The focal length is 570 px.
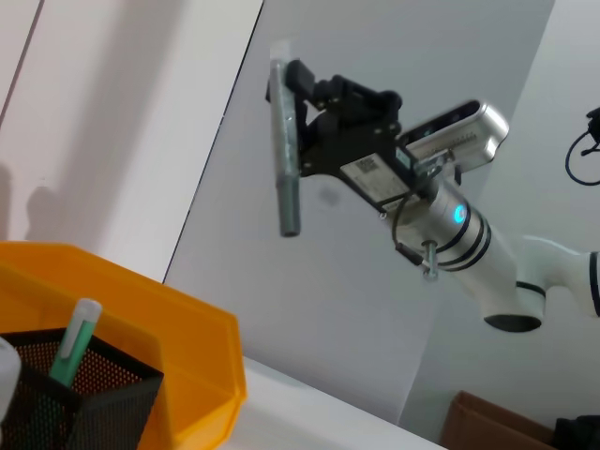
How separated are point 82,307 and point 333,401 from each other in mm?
493

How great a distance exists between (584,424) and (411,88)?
2.31m

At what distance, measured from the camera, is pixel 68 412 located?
0.28m

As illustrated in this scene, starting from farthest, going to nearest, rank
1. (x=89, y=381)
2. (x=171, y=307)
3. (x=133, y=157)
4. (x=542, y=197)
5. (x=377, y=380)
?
(x=542, y=197) → (x=377, y=380) → (x=133, y=157) → (x=171, y=307) → (x=89, y=381)

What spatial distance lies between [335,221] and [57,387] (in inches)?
23.41

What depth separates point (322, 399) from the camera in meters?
0.75

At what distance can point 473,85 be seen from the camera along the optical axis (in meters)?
0.82

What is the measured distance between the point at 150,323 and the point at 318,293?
37.6 centimetres

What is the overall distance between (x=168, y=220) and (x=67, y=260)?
32.3 cm

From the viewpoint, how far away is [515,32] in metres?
0.81

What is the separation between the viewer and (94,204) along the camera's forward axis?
25.75 inches

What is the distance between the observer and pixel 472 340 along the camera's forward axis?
2.70m

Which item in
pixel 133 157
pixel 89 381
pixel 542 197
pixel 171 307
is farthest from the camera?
pixel 542 197

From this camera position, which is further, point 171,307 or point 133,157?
point 133,157

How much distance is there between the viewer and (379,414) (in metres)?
0.81

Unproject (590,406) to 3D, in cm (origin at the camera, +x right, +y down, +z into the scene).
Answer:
(133.0, 80.3, 258.8)

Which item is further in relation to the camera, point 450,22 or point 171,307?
point 450,22

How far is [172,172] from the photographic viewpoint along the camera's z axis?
79.6 centimetres

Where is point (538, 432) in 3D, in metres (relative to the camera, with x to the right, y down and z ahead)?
(1.111, 0.931, 2.619)

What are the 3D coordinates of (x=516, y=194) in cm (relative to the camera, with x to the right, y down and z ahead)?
(99.2, -14.9, 256.9)

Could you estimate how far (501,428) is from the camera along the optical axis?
8.129 ft

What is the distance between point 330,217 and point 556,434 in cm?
228.9

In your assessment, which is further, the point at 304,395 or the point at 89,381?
the point at 304,395
